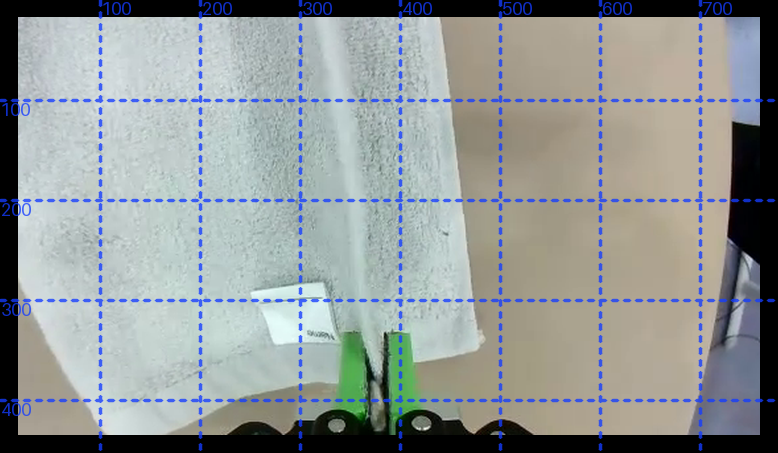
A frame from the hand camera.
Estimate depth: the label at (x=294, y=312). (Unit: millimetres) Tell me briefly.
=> 185 mm.
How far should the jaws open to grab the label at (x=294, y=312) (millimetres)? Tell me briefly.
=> It's about 27 mm across.
